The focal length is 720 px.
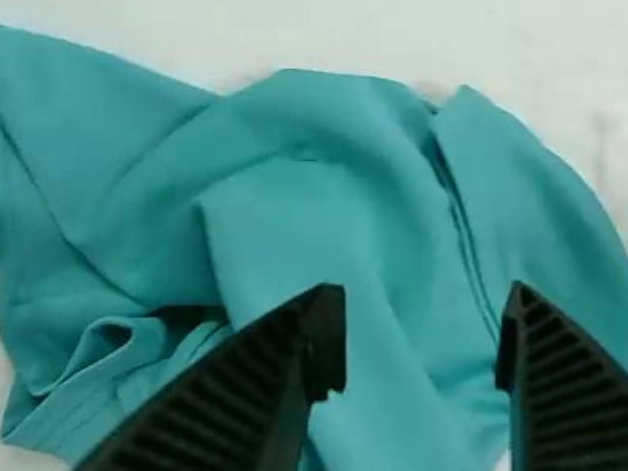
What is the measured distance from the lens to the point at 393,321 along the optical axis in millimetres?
264

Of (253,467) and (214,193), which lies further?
(214,193)

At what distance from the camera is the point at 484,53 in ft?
0.892

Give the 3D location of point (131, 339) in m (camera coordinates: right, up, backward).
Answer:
(-0.069, -0.039, -0.284)

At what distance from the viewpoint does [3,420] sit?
12.30 inches

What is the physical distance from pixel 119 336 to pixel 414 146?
0.137m

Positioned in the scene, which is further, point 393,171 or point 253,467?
point 393,171

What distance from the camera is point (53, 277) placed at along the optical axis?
301mm

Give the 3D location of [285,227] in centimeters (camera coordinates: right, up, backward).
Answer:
(-1.1, 0.3, -26.9)

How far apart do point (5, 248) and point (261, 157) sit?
0.369ft

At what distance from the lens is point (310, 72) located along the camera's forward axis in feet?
0.890

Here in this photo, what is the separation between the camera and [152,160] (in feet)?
0.928

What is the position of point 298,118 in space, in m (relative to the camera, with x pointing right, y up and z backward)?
(-0.006, 0.043, -0.267)

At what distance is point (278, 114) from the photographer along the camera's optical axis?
26.8 centimetres

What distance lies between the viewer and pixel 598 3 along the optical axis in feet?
0.864

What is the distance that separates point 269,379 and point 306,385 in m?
0.012

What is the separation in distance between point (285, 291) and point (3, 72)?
0.146 m

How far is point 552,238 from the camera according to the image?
10.32 inches

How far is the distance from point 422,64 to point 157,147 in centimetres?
10.8

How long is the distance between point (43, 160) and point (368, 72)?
13.3cm

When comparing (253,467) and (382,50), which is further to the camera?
(382,50)
